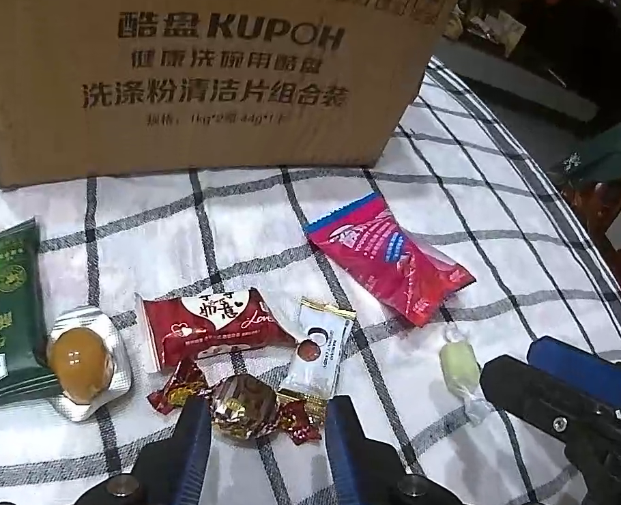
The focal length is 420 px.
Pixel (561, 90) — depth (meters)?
The camera is 2.515 m from pixel (561, 90).
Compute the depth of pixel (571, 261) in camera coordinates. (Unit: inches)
Close to 11.9 in.
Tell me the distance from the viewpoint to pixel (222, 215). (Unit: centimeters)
About 21.3 cm.
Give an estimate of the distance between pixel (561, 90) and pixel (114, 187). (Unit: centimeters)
Around 325.4 cm.
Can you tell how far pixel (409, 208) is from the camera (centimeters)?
About 26.5 cm from the camera.
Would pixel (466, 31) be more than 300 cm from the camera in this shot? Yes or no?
no
